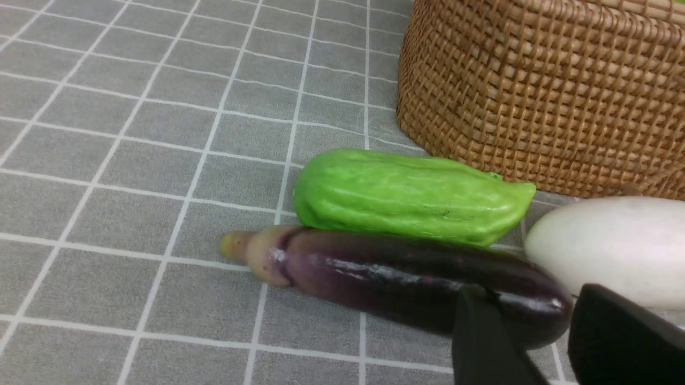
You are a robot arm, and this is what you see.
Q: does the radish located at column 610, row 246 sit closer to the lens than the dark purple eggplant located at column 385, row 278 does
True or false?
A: false
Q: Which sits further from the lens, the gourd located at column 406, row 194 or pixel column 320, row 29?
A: pixel column 320, row 29
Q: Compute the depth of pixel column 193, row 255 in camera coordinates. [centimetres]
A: roughly 25 centimetres
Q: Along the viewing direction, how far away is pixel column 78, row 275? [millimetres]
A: roughly 226 millimetres
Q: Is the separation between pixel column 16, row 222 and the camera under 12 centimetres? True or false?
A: false
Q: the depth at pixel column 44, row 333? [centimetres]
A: roughly 20 centimetres
